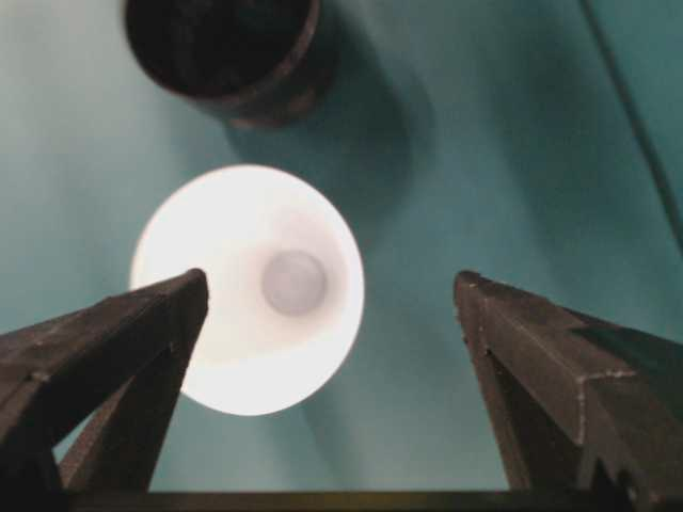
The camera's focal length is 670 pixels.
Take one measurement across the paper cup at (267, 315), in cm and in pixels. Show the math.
True size ≈ 8.1 cm
Edge pixels: (198, 177), (308, 395)
Size in pixels = √((308 - 198)² + (395 - 177)²) = 244 px
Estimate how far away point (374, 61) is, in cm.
28.2
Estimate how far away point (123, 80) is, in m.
0.293
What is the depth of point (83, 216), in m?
0.296
